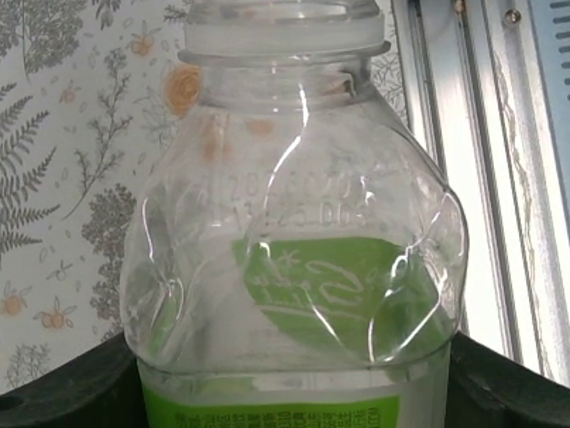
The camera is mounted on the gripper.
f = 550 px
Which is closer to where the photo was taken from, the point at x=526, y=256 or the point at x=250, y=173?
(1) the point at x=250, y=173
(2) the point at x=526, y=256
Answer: 1
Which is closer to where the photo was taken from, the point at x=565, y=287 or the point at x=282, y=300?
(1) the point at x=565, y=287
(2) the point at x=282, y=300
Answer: 2
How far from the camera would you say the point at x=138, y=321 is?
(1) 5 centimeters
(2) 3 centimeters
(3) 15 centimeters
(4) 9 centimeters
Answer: 4
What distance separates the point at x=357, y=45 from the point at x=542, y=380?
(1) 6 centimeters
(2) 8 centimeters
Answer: 1
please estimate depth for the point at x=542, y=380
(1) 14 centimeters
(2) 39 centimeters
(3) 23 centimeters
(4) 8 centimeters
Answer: 4
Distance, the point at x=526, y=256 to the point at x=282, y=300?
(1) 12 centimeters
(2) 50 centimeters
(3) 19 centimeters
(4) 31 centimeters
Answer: 4
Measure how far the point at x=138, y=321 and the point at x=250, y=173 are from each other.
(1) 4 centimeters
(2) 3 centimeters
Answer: 2
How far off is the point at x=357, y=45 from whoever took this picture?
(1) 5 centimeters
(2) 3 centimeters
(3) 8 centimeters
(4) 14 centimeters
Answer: 3
